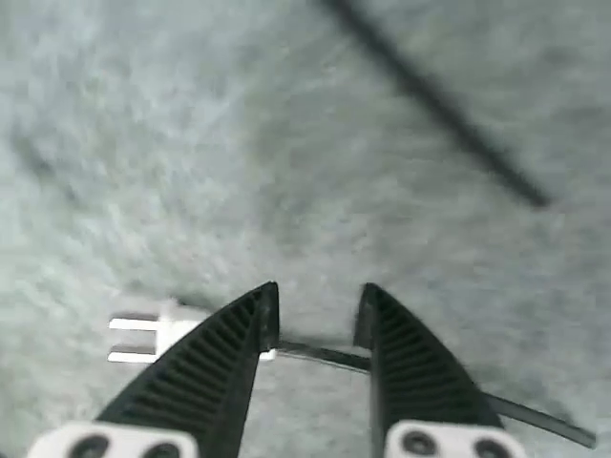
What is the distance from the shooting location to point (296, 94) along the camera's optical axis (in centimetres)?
11.8

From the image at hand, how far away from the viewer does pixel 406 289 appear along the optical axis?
0.141 meters

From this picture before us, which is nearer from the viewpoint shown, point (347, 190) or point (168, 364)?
point (168, 364)

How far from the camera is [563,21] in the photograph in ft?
0.357

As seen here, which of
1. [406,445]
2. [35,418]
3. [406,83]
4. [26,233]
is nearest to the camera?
[406,445]

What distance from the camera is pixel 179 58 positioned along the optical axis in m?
0.116

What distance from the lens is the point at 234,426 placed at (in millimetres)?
88

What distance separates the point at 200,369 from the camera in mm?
92

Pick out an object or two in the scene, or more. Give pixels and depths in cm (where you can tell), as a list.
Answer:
- white plug (157,335): 15.2 cm
- thin cord (315,355)

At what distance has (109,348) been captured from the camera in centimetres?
15.5

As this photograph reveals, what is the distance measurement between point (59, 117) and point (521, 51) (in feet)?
0.418

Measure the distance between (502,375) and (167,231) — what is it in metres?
0.125

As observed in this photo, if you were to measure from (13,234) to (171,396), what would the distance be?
0.304 ft

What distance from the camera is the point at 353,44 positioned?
11.3 centimetres

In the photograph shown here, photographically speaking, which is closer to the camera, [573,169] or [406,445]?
[406,445]

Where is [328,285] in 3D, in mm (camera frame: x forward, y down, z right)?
(141, 19, 5)

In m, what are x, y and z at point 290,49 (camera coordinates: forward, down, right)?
(0.114, -0.048, -0.006)

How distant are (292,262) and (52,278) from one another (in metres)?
0.081
